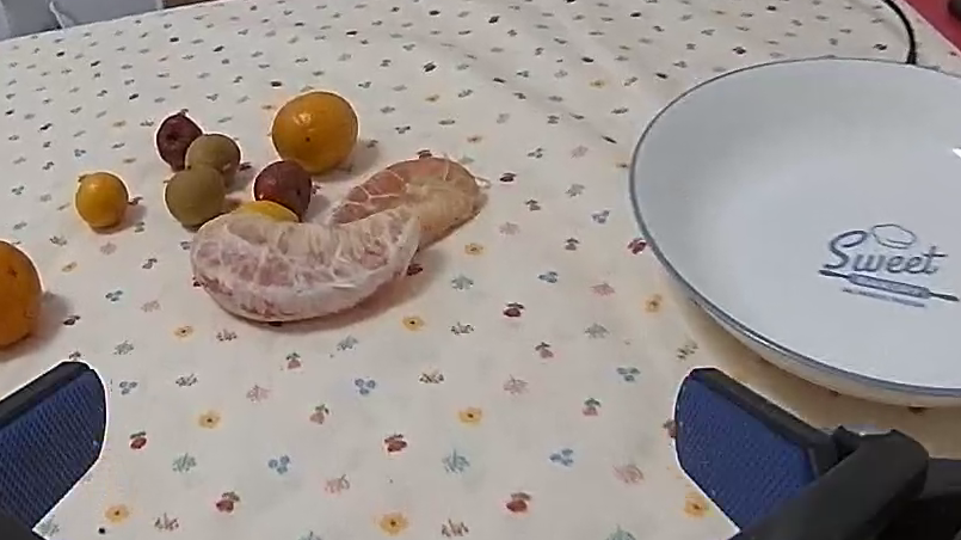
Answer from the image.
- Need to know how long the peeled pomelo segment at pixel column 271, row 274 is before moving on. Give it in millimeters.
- 85 millimeters.
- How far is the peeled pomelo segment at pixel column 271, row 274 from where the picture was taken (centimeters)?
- 33.1 centimeters.
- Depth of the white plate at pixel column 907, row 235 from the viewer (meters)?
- 0.315 meters.
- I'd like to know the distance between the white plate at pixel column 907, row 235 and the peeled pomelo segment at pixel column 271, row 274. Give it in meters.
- 0.254 meters.
